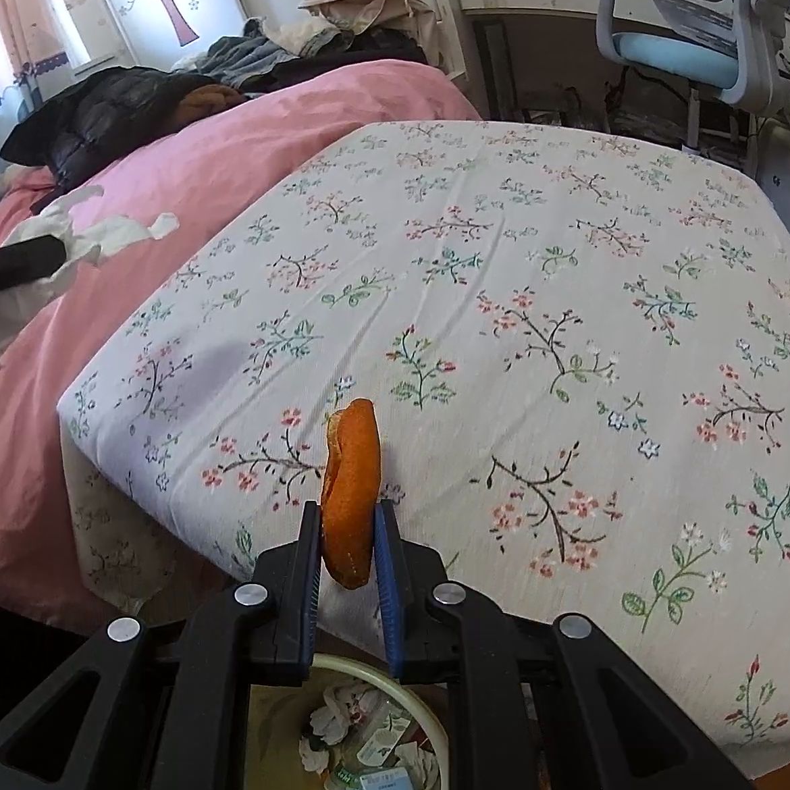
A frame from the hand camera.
Q1. From this vantage point, how far off is the tissue? Use a full sentence.
A1. Looking through the camera, the tissue is about 15.5 cm away.

Q2. Which of the two, the round cream trash bin or the orange peel, is further from the camera? Use a full sentence.
A2. Of the pair the round cream trash bin and the orange peel, the one farther out is the round cream trash bin.

Q3. How far should the jaws open to grab the orange peel? Use a full sentence.
A3. The orange peel is roughly 1.8 cm across.

